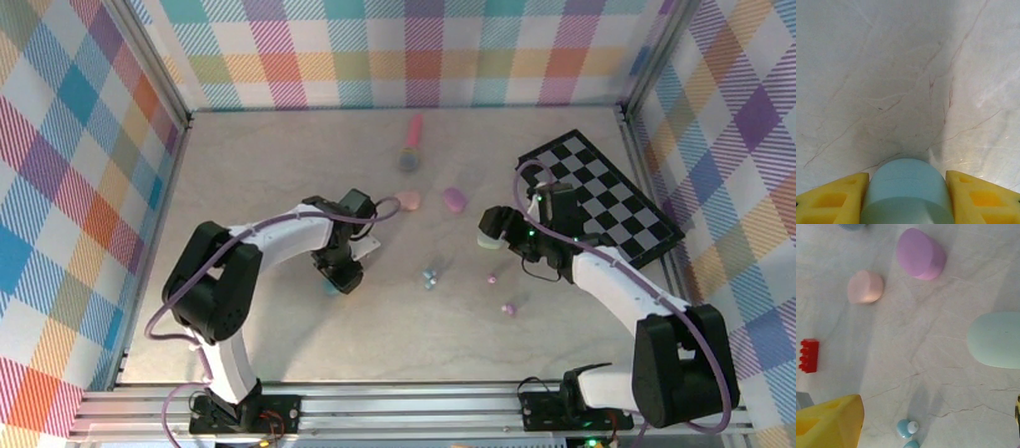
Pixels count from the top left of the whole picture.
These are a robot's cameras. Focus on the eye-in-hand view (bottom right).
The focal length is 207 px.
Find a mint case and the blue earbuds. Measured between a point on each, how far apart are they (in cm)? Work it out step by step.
Mint case: at (1008, 339), depth ≈ 14.4 cm
Blue earbuds: at (908, 432), depth ≈ 22.8 cm
Offset across the image ≈ 13.5 cm
Depth offset = 22.8 - 14.4 = 8.4 cm
Total distance = √(offset across the image² + depth offset²) = √(13.5² + 8.4²) = 15.9 cm
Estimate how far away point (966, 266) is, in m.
0.198
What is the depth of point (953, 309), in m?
0.206
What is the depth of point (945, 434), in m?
0.210
